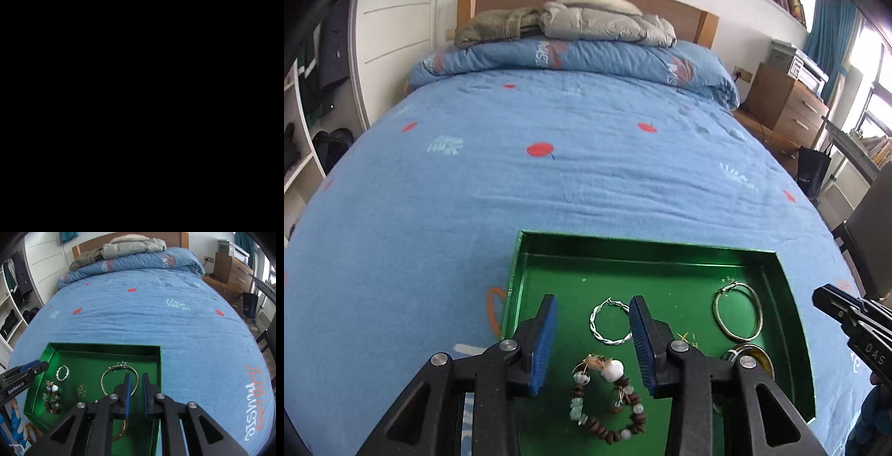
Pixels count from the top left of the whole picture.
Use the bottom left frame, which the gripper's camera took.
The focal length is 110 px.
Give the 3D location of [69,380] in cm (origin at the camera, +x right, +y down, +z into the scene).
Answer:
(-14.7, 7.1, 19.0)

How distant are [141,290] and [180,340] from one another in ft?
1.045

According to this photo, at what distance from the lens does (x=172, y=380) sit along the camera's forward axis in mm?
180

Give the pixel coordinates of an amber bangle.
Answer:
(33, 433)

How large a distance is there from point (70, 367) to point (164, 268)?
99.6cm

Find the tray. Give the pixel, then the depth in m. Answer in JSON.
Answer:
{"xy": [103, 346], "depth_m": 0.205}

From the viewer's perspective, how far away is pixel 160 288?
1.433 ft

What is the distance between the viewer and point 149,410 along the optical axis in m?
0.063

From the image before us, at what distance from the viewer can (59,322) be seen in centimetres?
33.9

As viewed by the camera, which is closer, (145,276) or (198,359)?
(198,359)

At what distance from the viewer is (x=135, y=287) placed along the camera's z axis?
453 millimetres

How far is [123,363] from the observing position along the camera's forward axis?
20.6 centimetres

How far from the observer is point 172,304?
1.122ft

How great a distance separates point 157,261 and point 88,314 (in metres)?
0.799

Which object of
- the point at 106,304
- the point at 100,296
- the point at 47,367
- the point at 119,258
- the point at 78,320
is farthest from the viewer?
the point at 119,258

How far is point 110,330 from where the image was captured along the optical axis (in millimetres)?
278

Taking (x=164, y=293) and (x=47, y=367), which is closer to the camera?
(x=47, y=367)

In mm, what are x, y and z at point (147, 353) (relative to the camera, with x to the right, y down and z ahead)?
(21, 10, 204)

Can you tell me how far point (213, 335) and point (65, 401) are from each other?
395 mm
